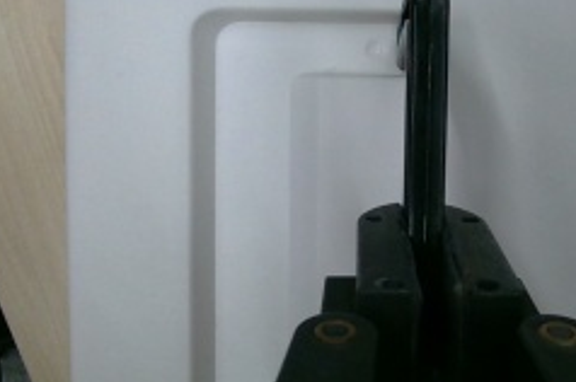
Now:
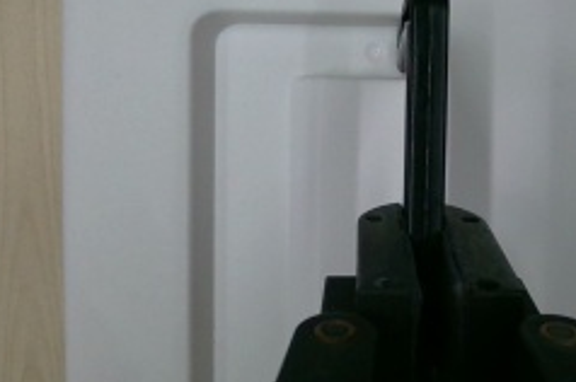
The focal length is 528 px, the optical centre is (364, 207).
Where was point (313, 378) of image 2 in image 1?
on the gripper
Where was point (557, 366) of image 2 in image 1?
on the gripper
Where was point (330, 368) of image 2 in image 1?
on the gripper
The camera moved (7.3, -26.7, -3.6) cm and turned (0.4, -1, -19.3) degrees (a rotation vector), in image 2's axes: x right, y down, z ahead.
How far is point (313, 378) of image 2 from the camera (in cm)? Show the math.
Match in image 1: it moves with the camera, so can't triangulate
Estimated depth ≈ 6.2 cm
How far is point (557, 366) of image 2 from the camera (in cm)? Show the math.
Match in image 1: it moves with the camera, so can't triangulate
Estimated depth ≈ 6.4 cm
